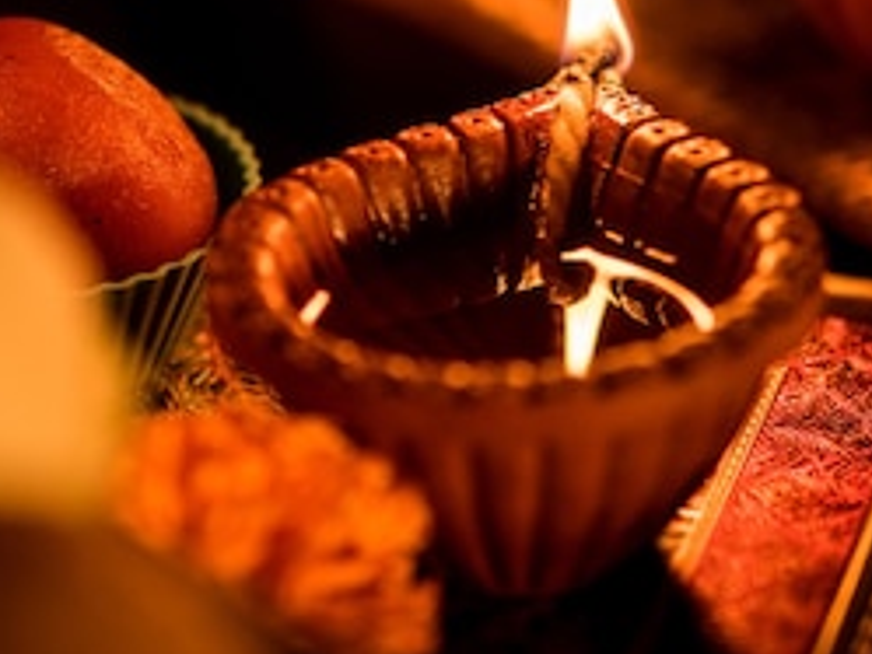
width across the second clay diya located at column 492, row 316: 6.8 cm
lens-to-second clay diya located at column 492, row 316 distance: 37.2 cm
